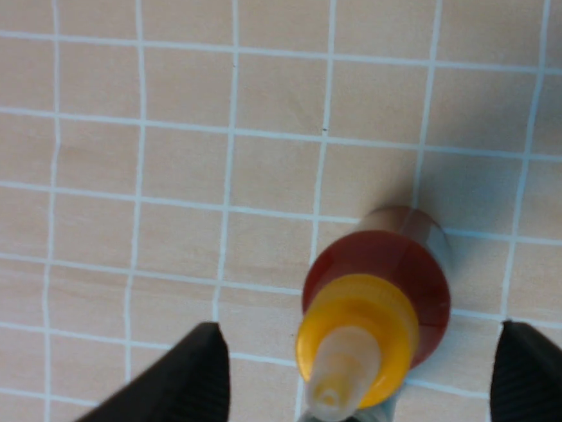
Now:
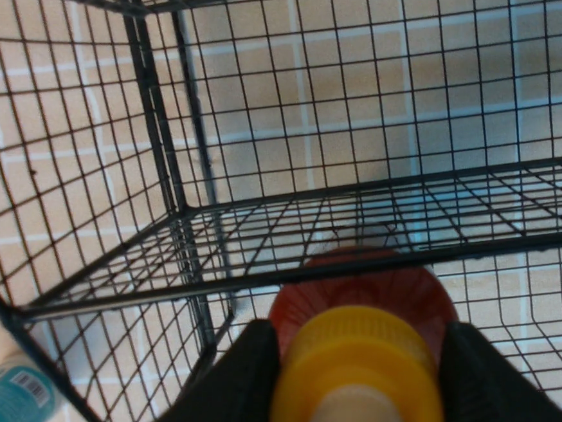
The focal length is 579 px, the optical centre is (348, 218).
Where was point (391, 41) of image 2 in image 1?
out of view
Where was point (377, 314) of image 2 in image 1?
on the gripper
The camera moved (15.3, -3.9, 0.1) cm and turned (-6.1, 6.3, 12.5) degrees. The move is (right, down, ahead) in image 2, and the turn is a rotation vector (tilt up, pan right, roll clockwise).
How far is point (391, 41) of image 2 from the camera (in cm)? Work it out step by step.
Match in image 1: out of view, so can't triangulate
Estimated depth ≈ 25.4 cm
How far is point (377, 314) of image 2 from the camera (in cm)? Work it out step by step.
Match in image 1: it moves with the camera, so can't triangulate
Estimated depth ≈ 10.8 cm
